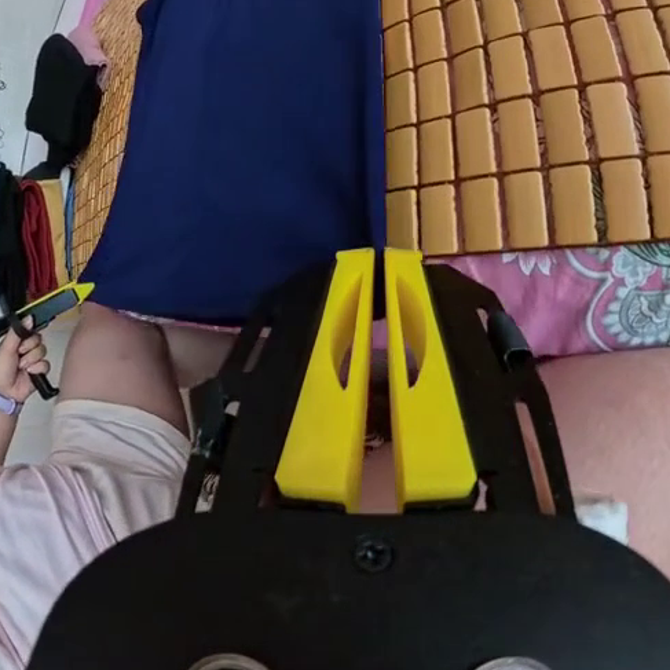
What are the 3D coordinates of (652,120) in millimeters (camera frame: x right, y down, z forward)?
(142, -88, 115)

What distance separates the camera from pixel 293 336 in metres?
0.089

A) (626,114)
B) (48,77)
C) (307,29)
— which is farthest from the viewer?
(48,77)

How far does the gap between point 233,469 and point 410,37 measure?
0.809ft

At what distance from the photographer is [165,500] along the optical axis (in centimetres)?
40.2

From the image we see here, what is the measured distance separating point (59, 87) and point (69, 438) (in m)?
0.676

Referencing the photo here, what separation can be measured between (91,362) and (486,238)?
56.3 centimetres

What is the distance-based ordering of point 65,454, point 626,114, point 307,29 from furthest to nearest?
point 65,454
point 307,29
point 626,114

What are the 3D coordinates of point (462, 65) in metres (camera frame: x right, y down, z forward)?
(0.070, -0.146, 0.169)

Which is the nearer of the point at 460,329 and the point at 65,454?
the point at 460,329

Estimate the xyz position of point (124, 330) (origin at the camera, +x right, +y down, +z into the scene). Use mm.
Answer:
(-334, 5, 569)

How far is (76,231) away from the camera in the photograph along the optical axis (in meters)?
0.705

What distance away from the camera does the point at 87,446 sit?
0.432m

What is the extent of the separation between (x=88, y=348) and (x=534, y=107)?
630 mm

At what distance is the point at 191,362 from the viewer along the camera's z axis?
657mm

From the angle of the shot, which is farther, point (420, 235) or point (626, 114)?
point (420, 235)

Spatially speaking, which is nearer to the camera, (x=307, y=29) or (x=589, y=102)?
(x=589, y=102)

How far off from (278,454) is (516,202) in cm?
16.0

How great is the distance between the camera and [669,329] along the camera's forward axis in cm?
14.2

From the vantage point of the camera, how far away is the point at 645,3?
98mm

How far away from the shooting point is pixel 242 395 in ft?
0.259

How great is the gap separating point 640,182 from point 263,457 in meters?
0.178

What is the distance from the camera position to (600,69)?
0.123 meters
